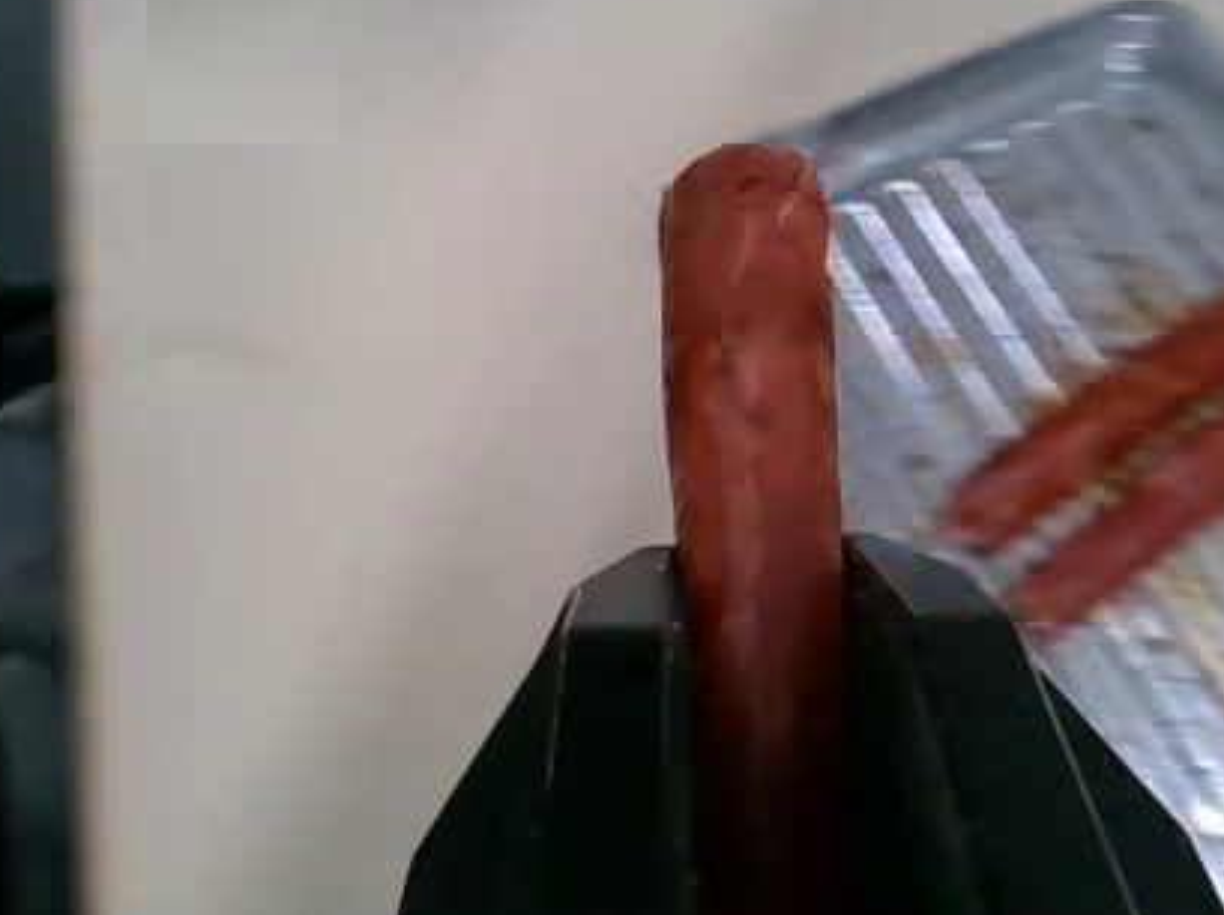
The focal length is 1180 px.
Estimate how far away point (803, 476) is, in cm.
9.0
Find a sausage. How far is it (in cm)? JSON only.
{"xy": [1042, 464], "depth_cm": 24.1}
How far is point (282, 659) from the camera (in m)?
0.257
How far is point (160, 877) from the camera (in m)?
0.240
